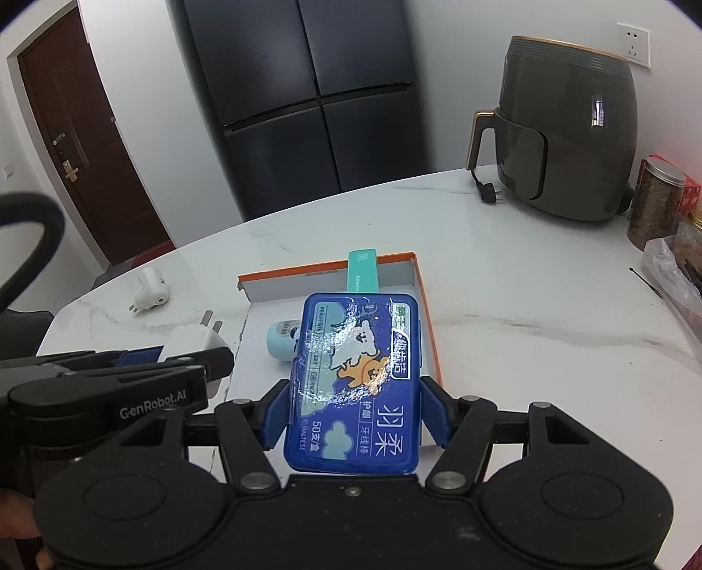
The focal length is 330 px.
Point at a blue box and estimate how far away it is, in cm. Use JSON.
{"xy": [354, 402], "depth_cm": 12.5}
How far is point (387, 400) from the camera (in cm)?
12.4
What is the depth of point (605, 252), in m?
0.40
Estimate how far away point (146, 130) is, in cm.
95.7
